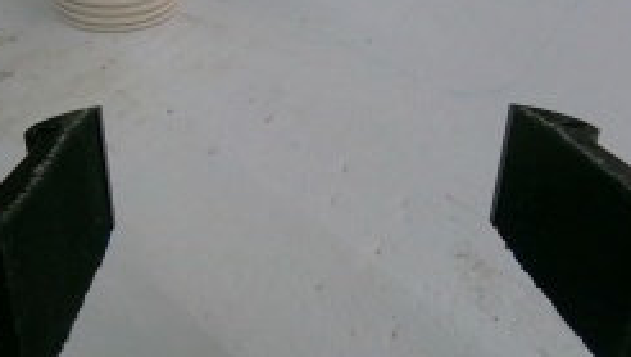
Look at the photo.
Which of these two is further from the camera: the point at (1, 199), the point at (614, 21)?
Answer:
point at (614, 21)
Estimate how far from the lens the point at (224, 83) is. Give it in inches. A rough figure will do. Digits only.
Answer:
10
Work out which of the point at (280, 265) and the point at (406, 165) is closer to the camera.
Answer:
point at (280, 265)
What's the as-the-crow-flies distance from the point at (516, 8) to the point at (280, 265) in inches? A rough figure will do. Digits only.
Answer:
9
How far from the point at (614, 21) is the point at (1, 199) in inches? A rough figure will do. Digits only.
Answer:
15
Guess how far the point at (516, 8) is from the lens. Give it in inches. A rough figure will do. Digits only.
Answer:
14
